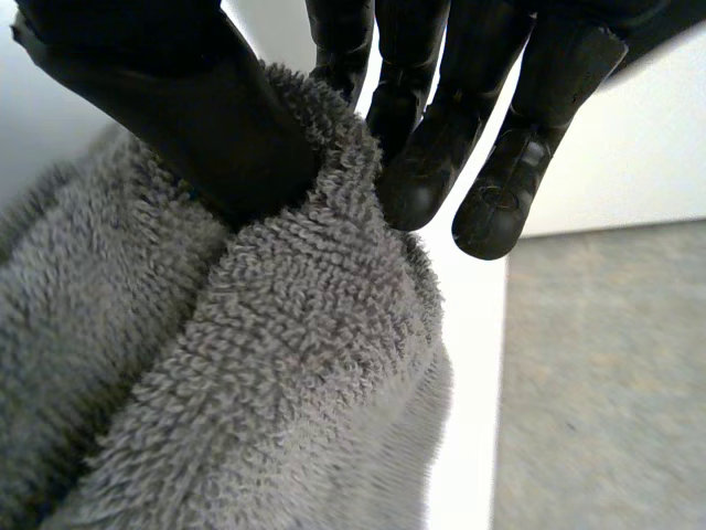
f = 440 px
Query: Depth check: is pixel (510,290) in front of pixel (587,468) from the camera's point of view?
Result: No.
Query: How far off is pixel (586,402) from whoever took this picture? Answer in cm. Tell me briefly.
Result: That's 61.4 centimeters.
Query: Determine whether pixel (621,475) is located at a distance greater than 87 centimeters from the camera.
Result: No.
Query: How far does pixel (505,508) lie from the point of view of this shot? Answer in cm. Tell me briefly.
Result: 57.4 centimeters from the camera.
